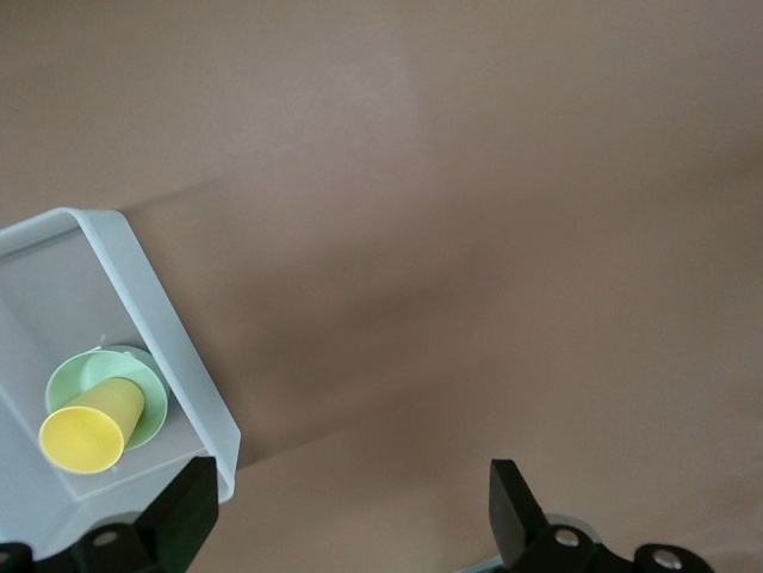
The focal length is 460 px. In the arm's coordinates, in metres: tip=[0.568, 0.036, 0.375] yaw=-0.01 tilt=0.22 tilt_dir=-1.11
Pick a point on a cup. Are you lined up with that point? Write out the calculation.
Cup: at (95, 424)
Where the gripper would land: (342, 254)
Error right in the image ≈ -0.251 m
Error up in the image ≈ -0.142 m
Image right, in the arm's axes = (cos(yaw), sin(yaw)) = (cos(-0.01), sin(-0.01)) = (1.000, -0.010)
Image up, in the arm's axes = (-sin(yaw), cos(yaw)) = (0.010, 1.000)
Move = error right × image right + error up × image up = -0.251 × (1.000, -0.010) + (-0.142) × (0.010, 1.000) = (-0.252, -0.139) m
New position = tip + move = (0.568, 0.036) + (-0.252, -0.139) = (0.316, -0.103) m
Length of the move = √((-0.252)² + (-0.139)²) = 0.288 m
Lined up (within 0.02 m)? 0.288 ≥ 0.02, so no
